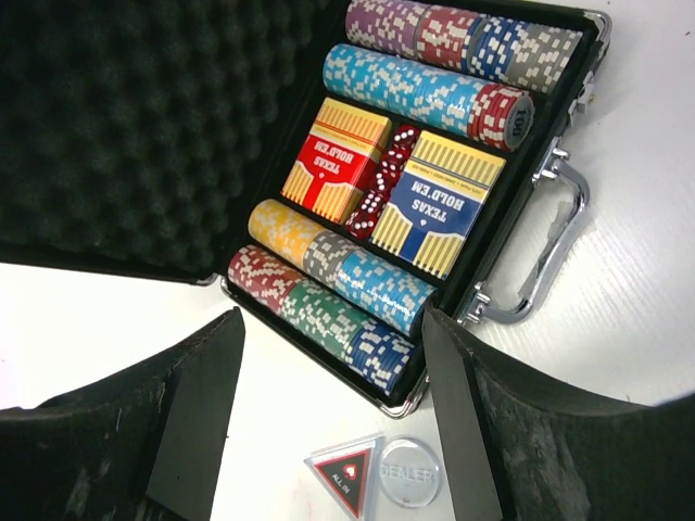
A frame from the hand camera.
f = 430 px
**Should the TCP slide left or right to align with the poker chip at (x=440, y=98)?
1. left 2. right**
2

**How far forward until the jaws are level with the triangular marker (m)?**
0.012 metres

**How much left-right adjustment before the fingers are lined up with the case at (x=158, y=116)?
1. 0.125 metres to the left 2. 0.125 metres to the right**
1

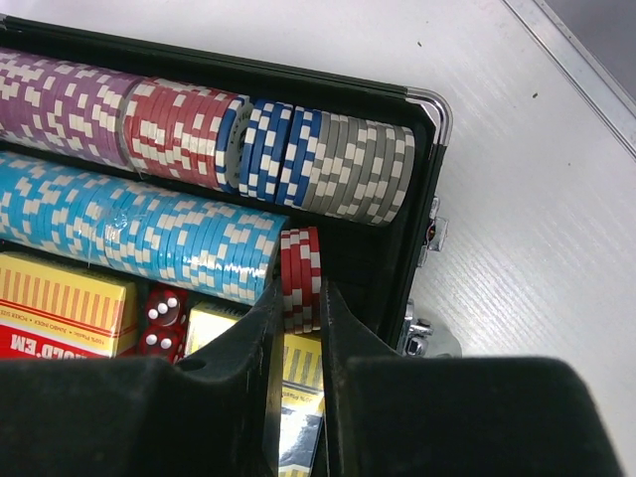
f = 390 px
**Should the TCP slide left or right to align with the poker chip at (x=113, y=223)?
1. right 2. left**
2

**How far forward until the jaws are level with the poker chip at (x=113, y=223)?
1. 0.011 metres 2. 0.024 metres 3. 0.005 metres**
2

